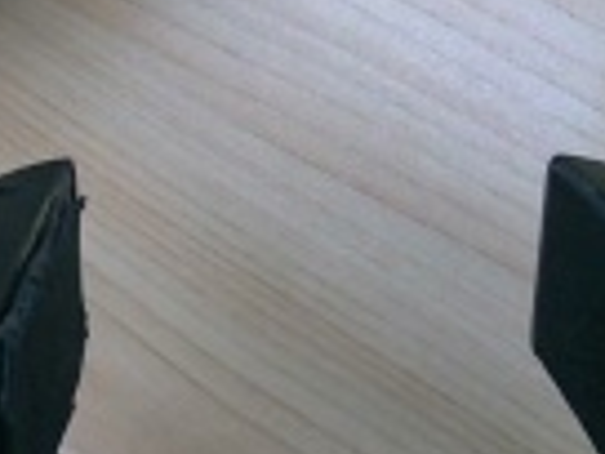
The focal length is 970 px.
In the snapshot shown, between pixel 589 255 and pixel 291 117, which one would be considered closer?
pixel 589 255

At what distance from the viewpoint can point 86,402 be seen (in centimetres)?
17.2

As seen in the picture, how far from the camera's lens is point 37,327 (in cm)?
8.0

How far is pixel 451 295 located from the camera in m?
0.181

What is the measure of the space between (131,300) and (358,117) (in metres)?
0.055

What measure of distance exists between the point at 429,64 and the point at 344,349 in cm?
5.8

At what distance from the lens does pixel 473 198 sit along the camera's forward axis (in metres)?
0.185

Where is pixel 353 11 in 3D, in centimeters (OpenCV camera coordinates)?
(1.0, -4.3, 19.1)

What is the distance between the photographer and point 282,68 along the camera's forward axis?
0.614 ft

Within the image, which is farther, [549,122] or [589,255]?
[549,122]

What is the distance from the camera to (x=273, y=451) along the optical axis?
17.3 centimetres

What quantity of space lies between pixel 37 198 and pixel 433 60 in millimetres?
114

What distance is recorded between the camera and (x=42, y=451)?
0.080 m

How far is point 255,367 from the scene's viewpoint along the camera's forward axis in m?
0.175

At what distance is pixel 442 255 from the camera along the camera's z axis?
0.182 meters

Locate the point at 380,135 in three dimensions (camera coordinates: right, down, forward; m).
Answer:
(0.014, -0.018, 0.186)

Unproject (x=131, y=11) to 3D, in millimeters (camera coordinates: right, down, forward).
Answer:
(-34, -43, 187)

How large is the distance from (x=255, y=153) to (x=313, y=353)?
0.039m

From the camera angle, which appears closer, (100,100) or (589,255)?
(589,255)

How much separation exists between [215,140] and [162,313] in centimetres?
3.4
